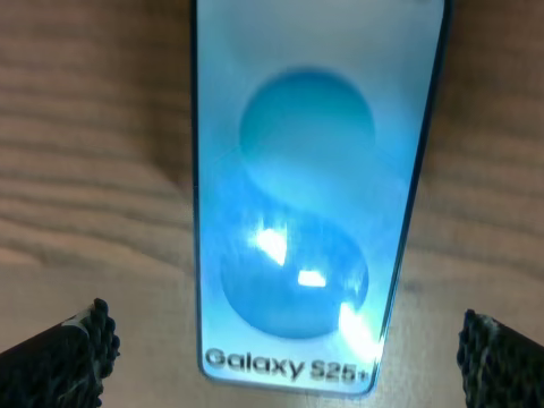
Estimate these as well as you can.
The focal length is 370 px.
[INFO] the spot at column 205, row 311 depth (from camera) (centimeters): 14.6
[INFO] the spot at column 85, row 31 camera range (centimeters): 12.2
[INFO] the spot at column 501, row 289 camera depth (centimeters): 13.9
